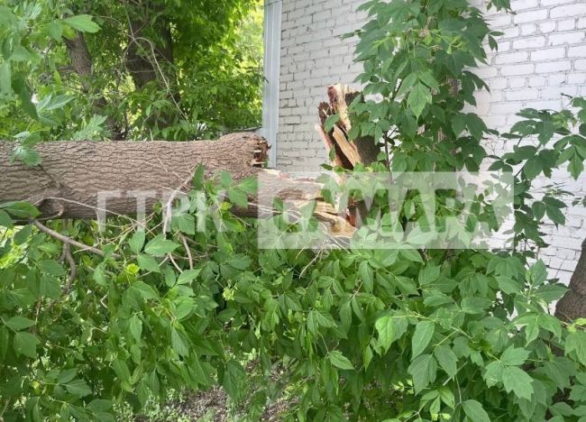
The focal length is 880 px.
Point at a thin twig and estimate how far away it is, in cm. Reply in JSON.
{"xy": [68, 239], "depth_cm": 366.9}
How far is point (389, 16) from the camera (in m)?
3.81
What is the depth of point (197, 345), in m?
3.35
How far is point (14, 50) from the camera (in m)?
3.09
